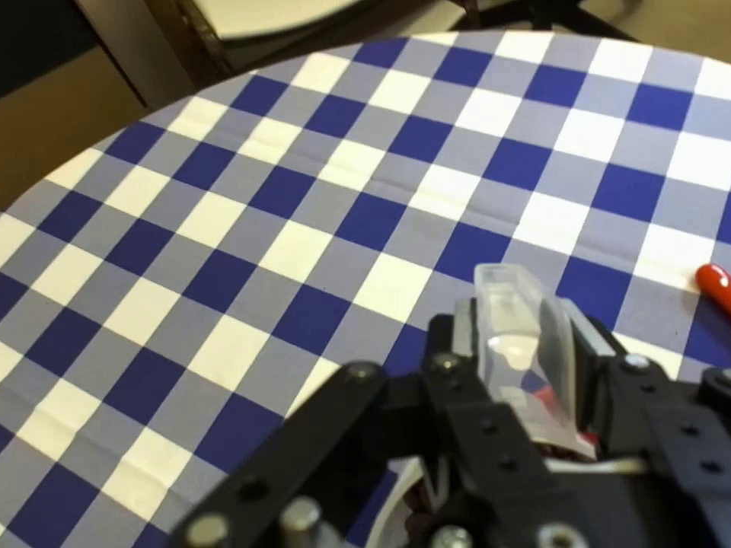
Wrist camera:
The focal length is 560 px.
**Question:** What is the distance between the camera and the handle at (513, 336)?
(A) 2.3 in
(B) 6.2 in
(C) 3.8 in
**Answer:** B

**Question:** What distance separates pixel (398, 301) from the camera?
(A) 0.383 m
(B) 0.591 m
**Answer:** A

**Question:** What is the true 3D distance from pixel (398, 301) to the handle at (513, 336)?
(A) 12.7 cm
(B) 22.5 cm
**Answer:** B

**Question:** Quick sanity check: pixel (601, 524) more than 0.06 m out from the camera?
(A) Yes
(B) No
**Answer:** A

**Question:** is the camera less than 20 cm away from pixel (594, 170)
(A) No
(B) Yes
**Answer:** A

